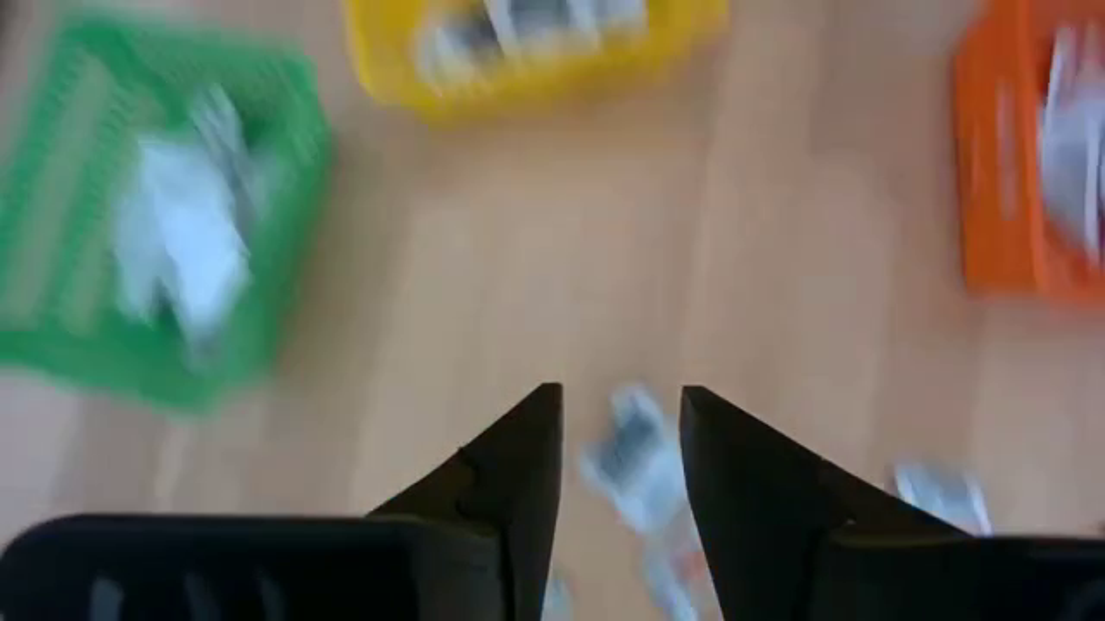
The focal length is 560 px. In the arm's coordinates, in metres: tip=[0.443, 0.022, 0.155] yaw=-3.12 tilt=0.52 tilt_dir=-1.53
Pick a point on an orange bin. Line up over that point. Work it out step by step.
Orange bin: pixel (1022, 259)
Going straight down, the gripper lands at: (584, 414)
Error right in the picture ~ 0.178 m
Error up in the picture ~ 0.061 m
Picture right, in the arm's axes = (cos(yaw), sin(yaw)) = (cos(-3.12), sin(-3.12)) = (-1.000, -0.022)
Picture up, in the arm's axes = (-sin(yaw), cos(yaw)) = (0.022, -1.000)
Move = error right * picture right + error up * picture up = 0.178 * (-1.000, -0.022) + 0.061 * (0.022, -1.000) = (-0.177, -0.065) m
Goal = tip + move = (0.443, 0.022) + (-0.177, -0.065) = (0.266, -0.043) m
Distance to move = sqrt((-0.177)**2 + (-0.065)**2) = 0.189 m
Already lined up (within 0.02 m)? 0.189 >= 0.02, so no
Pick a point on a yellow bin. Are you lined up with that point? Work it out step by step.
Yellow bin: pixel (650, 49)
Going straight down, the gripper lands at: (584, 414)
Error right in the picture ~ 0.028 m
Error up in the picture ~ 0.151 m
Picture right, in the arm's axes = (cos(yaw), sin(yaw)) = (cos(-3.12), sin(-3.12)) = (-1.000, -0.022)
Picture up, in the arm's axes = (-sin(yaw), cos(yaw)) = (0.022, -1.000)
Move = error right * picture right + error up * picture up = 0.028 * (-1.000, -0.022) + 0.151 * (0.022, -1.000) = (-0.025, -0.152) m
Goal = tip + move = (0.443, 0.022) + (-0.025, -0.152) = (0.418, -0.130) m
Distance to move = sqrt((-0.025)**2 + (-0.152)**2) = 0.154 m
Lined up (within 0.02 m)? 0.154 >= 0.02, so no
